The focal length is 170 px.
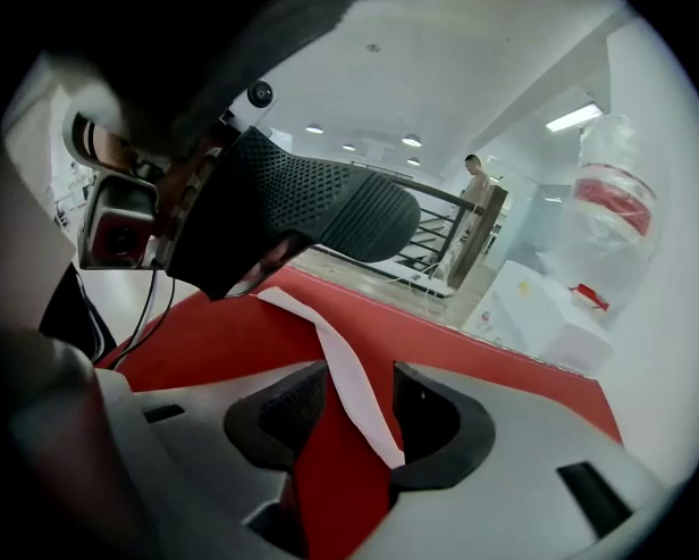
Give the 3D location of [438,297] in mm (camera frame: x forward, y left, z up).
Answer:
(1811, -1018, -196)

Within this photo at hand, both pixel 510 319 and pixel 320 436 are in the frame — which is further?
pixel 510 319

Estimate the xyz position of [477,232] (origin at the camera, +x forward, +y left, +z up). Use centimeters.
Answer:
(137.2, -122.1, 46.0)

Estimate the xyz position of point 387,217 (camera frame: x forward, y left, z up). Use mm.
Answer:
(65, -15, 25)

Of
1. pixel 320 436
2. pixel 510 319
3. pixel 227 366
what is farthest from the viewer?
pixel 510 319

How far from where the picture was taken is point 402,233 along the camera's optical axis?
6.6 cm

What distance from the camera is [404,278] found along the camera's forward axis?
1875 millimetres

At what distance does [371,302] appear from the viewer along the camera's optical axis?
227 mm

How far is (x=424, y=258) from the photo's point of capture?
1.896m

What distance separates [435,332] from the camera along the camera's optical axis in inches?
7.95

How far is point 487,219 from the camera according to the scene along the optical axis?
126.3 cm

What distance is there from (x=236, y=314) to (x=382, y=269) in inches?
72.74

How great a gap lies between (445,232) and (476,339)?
1836 mm

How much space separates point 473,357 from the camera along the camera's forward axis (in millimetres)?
175

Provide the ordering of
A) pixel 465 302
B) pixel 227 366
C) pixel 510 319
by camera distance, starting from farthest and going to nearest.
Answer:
1. pixel 465 302
2. pixel 510 319
3. pixel 227 366

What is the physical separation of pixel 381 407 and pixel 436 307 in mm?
1803

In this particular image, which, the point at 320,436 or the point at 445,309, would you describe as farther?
the point at 445,309

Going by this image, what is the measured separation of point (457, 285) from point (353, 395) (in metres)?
2.046

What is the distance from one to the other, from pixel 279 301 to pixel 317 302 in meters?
0.045

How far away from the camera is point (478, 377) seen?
15.1 cm

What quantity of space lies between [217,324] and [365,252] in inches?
6.86

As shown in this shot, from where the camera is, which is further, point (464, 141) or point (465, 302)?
point (464, 141)

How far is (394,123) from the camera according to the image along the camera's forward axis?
8.971 feet
